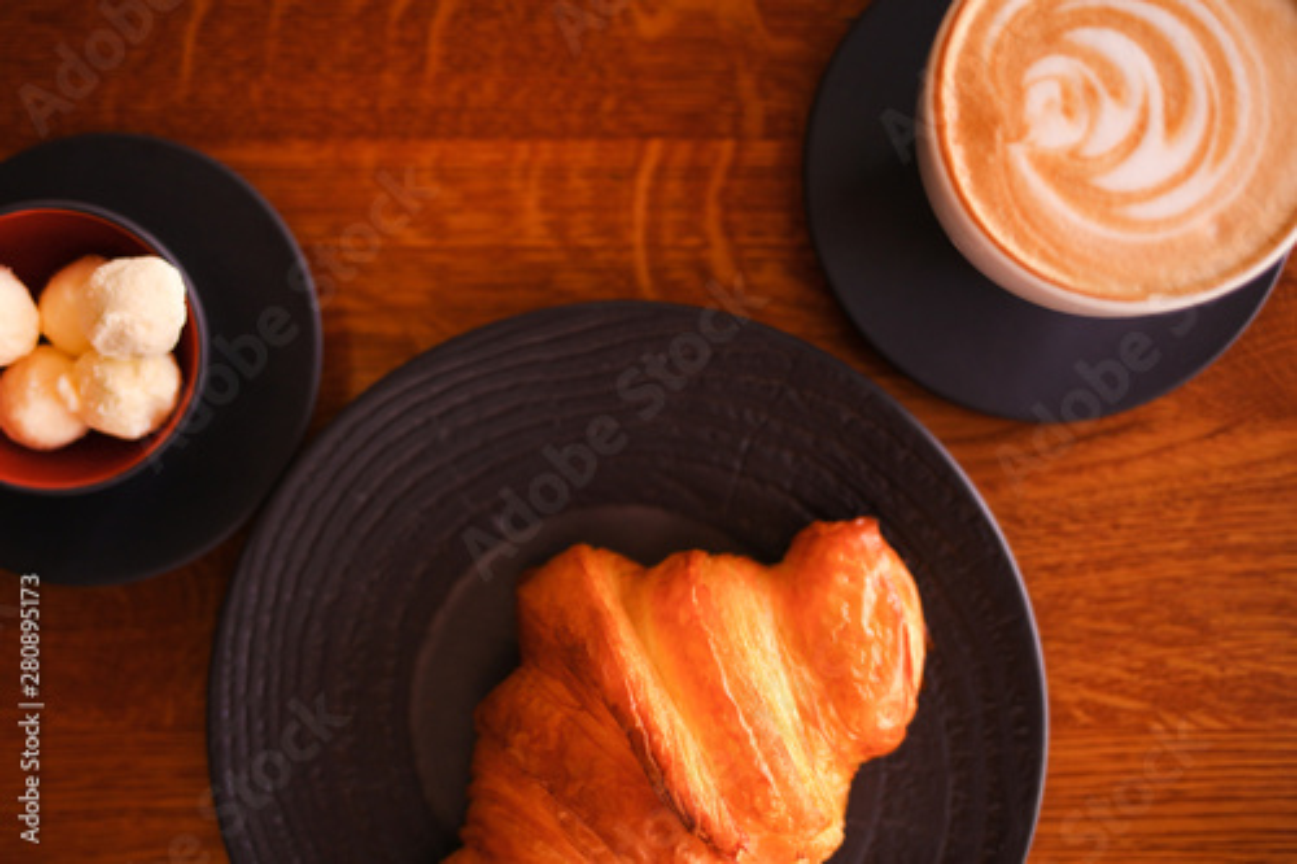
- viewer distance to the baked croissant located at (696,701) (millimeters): 388
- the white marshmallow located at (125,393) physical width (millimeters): 25
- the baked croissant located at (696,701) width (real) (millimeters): 89
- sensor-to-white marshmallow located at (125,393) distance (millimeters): 376
